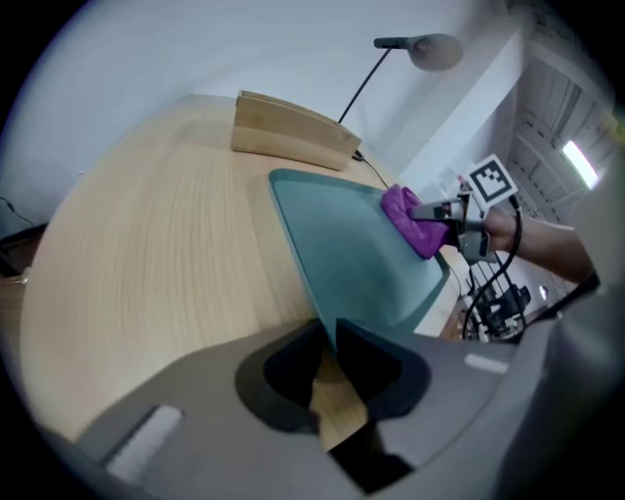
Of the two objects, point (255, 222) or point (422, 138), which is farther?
point (422, 138)

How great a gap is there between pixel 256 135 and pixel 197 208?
0.15 metres

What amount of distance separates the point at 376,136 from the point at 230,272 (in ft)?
4.00

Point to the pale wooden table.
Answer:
(165,244)

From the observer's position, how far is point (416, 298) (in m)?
0.17

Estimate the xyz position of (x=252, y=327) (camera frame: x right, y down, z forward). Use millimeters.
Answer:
(-41, 51, 86)

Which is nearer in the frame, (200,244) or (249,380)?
(249,380)

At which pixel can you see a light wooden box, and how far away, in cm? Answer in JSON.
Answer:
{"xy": [292, 132], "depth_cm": 19.4}

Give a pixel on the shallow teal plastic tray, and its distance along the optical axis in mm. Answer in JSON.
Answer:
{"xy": [342, 244], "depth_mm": 168}

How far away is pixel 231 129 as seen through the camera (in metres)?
0.23

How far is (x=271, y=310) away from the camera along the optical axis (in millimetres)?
98

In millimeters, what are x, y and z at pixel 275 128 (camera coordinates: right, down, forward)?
(-59, -182, 180)

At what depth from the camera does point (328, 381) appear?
3.67 inches

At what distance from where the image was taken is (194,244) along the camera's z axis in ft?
0.31

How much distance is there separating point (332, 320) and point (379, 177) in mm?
460

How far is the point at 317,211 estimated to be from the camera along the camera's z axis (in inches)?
7.18

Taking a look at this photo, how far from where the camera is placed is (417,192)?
1210 mm

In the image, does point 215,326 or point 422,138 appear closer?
point 215,326

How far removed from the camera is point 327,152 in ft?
0.81

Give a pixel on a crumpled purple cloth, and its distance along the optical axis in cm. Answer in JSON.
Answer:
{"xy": [413, 226], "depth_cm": 23.6}

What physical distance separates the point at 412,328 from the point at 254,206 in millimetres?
228
